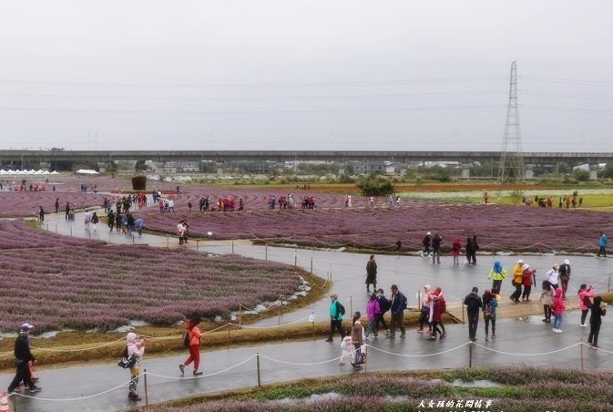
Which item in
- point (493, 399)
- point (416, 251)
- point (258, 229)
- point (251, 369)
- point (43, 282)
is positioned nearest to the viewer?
point (493, 399)

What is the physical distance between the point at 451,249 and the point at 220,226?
62.9 feet

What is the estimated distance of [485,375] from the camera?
15591 mm

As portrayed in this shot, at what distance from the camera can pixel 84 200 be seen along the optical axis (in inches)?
2962

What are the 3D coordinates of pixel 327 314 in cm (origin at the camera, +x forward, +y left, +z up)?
(2291, -77, -399)

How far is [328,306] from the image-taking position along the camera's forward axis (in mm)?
24286

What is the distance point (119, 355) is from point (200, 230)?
30301 millimetres

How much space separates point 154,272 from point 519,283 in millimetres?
16306

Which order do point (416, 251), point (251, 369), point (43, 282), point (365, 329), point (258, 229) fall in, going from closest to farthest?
point (251, 369), point (365, 329), point (43, 282), point (416, 251), point (258, 229)

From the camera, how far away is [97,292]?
2467cm

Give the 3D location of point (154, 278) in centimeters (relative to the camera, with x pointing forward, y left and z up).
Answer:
(2796, 689, -328)

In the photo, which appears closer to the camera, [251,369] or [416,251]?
[251,369]

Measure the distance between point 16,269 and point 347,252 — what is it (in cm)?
1929

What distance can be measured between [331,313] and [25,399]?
8.90 meters

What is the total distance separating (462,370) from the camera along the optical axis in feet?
52.1

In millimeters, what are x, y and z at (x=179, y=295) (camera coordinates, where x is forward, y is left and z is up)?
(24313, 4985, -3534)

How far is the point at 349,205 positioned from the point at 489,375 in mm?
56360

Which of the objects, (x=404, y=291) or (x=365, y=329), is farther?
(x=404, y=291)

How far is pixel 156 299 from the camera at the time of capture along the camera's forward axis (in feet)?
77.4

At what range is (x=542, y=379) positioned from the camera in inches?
588

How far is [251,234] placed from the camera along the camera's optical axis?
45566 mm

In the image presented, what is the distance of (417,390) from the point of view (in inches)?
558

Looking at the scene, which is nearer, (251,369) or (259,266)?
(251,369)
